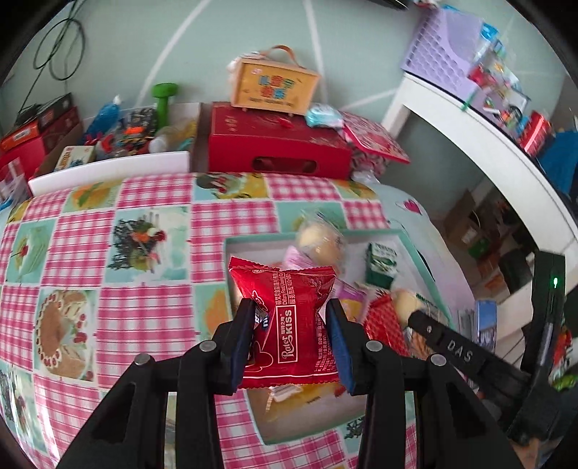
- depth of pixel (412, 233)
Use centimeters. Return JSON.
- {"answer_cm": 40.6}
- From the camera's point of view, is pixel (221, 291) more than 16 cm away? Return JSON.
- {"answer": true}
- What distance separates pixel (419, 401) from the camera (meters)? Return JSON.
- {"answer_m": 0.053}
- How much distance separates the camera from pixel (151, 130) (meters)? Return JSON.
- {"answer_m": 0.456}
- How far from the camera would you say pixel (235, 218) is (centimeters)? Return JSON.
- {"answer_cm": 31.6}
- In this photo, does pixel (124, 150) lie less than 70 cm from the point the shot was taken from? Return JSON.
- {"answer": true}
